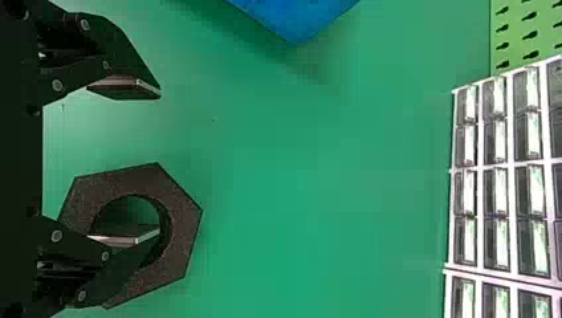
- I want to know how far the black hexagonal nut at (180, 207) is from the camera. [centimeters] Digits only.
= 20.7
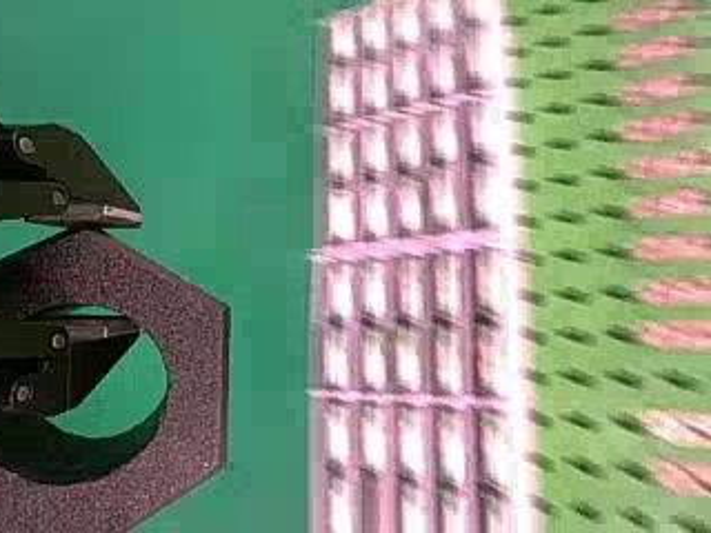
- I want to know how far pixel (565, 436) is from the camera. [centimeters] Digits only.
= 57.5
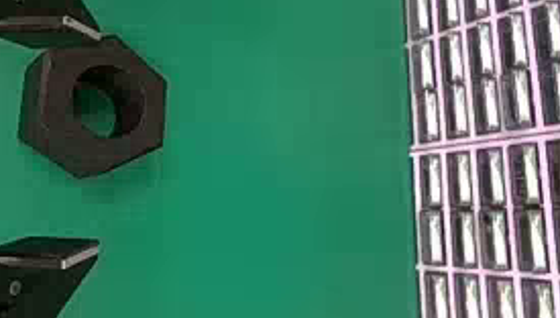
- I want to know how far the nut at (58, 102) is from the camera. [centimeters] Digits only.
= 27.5
